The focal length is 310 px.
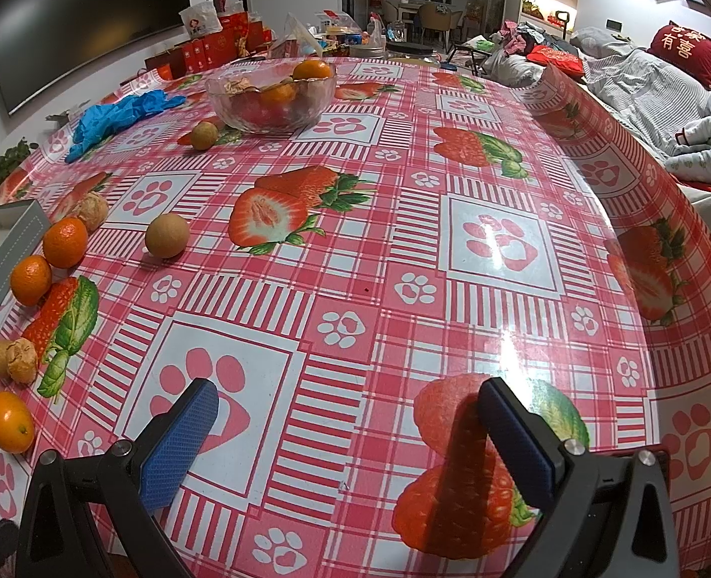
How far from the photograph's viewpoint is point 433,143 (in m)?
0.23

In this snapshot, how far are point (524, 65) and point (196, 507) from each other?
7.411ft

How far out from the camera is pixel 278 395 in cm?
11.2

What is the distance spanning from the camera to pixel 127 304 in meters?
0.14

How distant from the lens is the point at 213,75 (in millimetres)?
430

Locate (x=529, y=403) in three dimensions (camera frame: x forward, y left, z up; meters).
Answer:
(0.108, -0.073, -0.047)

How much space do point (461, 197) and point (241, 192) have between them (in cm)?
14.6

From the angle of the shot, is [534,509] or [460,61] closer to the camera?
[534,509]

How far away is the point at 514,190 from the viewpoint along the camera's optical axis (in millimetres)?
199

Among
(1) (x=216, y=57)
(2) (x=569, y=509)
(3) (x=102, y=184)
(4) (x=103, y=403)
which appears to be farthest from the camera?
(1) (x=216, y=57)

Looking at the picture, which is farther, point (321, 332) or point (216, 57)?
point (216, 57)

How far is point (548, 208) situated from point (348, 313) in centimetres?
17.0

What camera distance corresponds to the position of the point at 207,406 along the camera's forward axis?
0.319 feet

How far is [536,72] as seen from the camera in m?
1.15

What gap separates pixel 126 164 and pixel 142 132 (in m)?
0.10

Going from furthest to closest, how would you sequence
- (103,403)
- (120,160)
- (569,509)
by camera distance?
(120,160) → (103,403) → (569,509)

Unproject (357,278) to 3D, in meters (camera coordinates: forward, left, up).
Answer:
(0.147, -0.001, 0.005)

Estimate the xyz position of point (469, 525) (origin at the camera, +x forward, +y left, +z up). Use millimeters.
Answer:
(81, -42, -84)

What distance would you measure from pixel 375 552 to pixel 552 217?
8.68 inches

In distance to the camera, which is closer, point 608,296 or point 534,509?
point 534,509

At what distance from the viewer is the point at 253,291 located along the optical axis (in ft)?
0.46

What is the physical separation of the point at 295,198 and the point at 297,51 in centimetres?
65.4

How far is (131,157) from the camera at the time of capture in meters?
0.24
